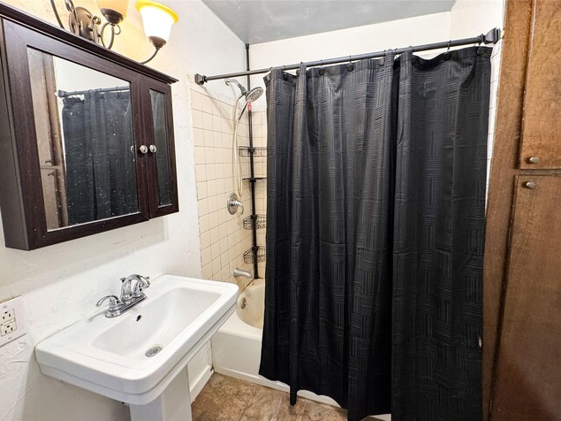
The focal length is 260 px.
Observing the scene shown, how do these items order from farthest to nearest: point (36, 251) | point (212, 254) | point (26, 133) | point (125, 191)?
point (212, 254), point (125, 191), point (36, 251), point (26, 133)

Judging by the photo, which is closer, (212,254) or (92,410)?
(92,410)

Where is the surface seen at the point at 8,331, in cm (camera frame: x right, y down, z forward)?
(-80, 36, 77)

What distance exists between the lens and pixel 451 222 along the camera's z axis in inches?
49.0

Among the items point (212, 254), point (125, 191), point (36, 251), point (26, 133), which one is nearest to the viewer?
point (26, 133)

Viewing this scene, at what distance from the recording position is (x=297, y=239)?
1.42 m

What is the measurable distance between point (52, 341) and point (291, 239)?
1.04 meters

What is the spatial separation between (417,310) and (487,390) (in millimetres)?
487

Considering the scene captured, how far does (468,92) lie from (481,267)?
82cm

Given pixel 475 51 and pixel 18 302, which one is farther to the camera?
pixel 475 51

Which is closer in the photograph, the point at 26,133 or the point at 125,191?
the point at 26,133

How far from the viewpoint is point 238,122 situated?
200cm

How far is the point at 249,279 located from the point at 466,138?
5.89ft

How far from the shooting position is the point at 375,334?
1.35 meters

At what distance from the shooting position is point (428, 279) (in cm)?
131

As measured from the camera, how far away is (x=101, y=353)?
0.81 meters

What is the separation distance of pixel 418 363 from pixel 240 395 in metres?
1.08

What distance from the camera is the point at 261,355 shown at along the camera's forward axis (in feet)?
5.37

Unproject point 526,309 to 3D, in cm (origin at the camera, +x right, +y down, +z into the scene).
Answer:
(109, 44, 114)

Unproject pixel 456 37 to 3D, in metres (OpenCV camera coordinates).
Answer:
(1.15, -1.12, 1.68)

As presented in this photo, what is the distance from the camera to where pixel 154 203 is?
1.13m

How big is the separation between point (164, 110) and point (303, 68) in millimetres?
725

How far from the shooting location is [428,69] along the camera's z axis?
124 cm
